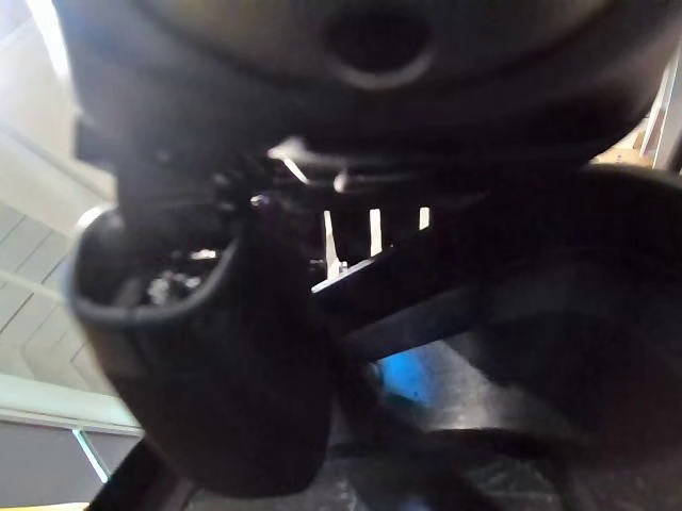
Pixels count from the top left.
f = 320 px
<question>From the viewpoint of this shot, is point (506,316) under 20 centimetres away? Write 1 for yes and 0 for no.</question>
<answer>1</answer>
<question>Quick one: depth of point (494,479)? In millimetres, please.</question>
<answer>Maybe 92 millimetres.</answer>
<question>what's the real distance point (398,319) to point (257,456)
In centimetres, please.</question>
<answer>I get 4.9 centimetres.</answer>
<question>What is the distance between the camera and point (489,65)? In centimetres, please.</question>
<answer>Somewhere near 4.5 centimetres.</answer>
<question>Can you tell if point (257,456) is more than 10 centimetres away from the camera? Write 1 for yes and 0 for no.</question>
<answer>0</answer>
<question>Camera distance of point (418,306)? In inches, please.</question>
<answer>It's 3.6 inches away.</answer>
